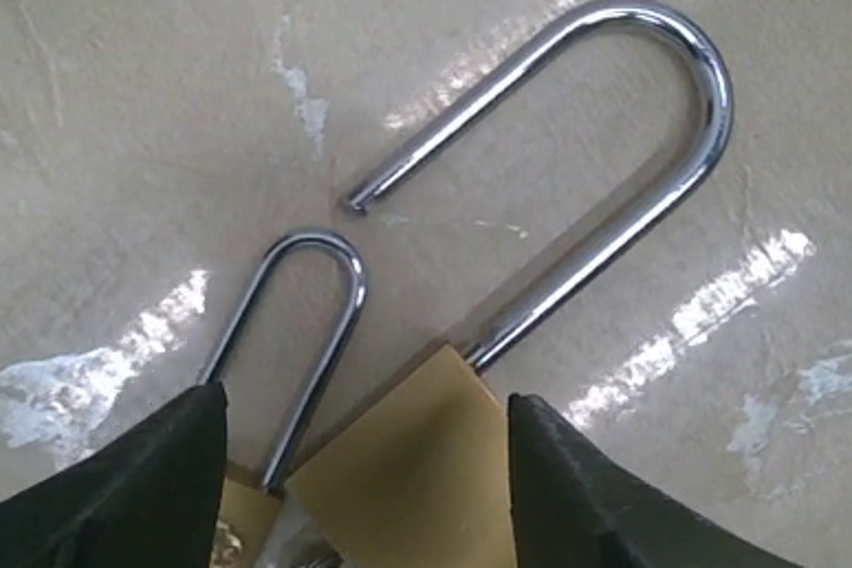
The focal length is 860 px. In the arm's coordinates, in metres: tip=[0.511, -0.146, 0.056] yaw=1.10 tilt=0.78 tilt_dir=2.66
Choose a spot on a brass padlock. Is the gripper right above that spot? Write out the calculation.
Brass padlock: pixel (410, 496)
Where the gripper would land: (369, 373)
Error right in the image ≈ 0.009 m
Error up in the image ≈ -0.022 m
Image right, in the arm's axes = (cos(yaw), sin(yaw)) = (cos(1.10), sin(1.10)) = (0.454, 0.891)
Image up, in the arm's axes = (-sin(yaw), cos(yaw)) = (-0.891, 0.454)
Move = error right * image right + error up * image up = 0.009 * (0.454, 0.891) + (-0.022) * (-0.891, 0.454) = (0.024, -0.002) m
Target = tip + move = (0.511, -0.146) + (0.024, -0.002) = (0.535, -0.148) m
Length of the move = sqrt(0.024^2 + (-0.002)^2) = 0.024 m
Lined up (within 0.02 m)? 0.024 >= 0.02, so no
